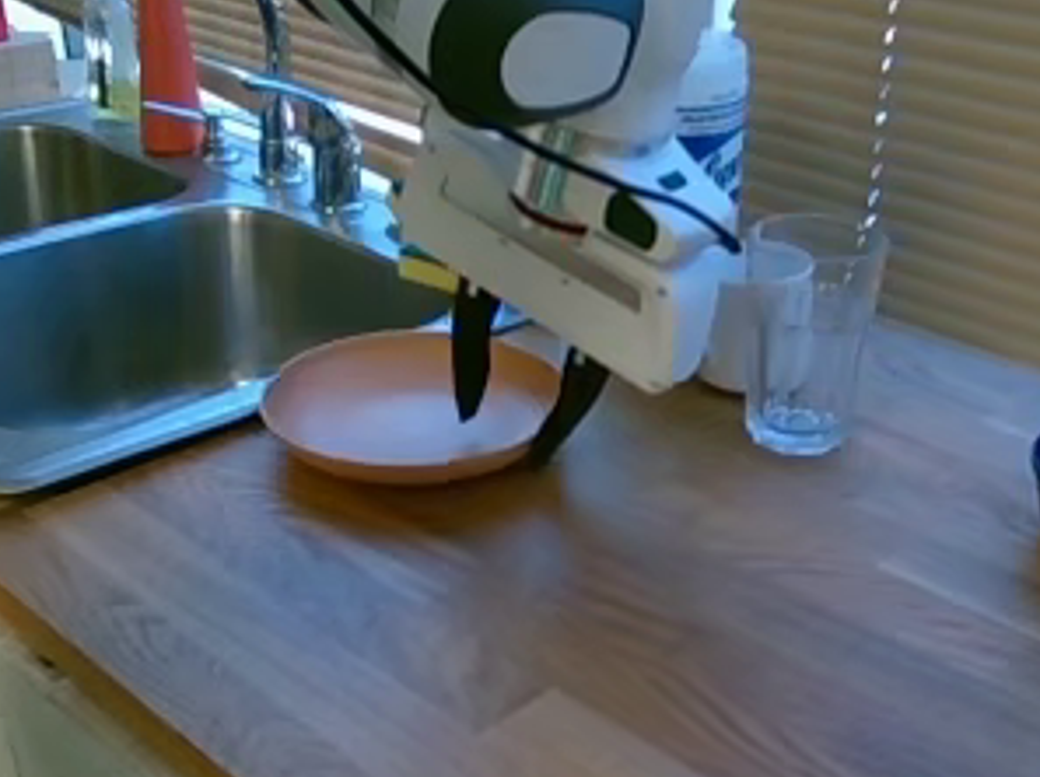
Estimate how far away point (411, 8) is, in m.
0.591
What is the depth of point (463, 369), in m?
0.834
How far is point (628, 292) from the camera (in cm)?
73.0
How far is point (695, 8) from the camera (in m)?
0.654
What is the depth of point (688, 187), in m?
0.708
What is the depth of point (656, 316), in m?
0.719
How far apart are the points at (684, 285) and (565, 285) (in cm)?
7.7
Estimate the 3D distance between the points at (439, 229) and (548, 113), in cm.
18.4
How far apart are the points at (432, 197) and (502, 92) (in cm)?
19.0
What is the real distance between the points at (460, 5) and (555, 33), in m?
0.044
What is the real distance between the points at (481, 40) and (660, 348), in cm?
19.8
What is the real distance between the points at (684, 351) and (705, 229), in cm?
6.6
